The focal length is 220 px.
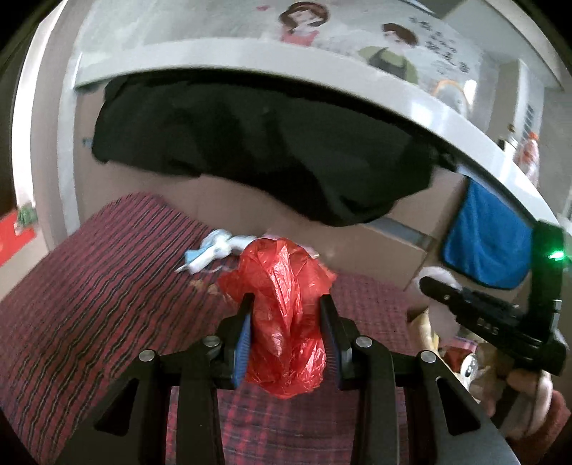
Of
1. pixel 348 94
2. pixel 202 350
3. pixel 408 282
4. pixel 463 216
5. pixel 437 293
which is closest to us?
pixel 202 350

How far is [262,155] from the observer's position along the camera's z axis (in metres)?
0.288

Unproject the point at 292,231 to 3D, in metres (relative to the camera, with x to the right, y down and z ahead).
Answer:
(0.010, -0.017, 0.379)

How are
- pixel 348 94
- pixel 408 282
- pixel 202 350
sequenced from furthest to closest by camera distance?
pixel 408 282, pixel 348 94, pixel 202 350

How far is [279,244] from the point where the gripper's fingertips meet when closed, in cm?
3.4

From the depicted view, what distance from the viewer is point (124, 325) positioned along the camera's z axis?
0.601 ft

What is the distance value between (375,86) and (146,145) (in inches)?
15.02

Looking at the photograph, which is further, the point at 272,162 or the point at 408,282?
the point at 408,282

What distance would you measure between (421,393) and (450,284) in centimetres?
17.7

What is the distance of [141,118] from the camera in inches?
11.19

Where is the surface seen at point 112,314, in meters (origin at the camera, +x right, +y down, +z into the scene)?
(-0.203, 0.085, 0.186)

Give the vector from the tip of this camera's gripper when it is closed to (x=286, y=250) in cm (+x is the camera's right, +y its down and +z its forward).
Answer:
(0.0, -3.0, 0.1)

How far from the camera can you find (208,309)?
24.6 cm

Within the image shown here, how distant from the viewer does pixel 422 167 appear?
244 millimetres

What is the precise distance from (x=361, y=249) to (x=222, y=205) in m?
0.260

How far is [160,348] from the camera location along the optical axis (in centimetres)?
18.0

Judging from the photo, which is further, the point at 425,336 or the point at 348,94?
the point at 425,336

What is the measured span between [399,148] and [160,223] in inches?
16.01

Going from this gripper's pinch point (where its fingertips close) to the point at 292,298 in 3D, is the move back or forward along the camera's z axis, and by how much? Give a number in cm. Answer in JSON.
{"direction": "back", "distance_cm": 1.9}

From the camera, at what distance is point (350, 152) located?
0.270 m

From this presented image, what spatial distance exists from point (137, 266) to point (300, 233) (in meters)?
0.270

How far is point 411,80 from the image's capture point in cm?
59.7

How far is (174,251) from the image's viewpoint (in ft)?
1.023

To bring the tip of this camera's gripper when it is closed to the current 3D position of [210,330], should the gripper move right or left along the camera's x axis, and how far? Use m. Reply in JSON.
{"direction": "left", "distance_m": 0.085}

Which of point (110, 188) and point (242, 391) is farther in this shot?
point (110, 188)

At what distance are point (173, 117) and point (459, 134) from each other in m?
0.456

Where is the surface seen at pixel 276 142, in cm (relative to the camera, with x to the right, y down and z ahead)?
(-1.3, -13.2, 27.4)
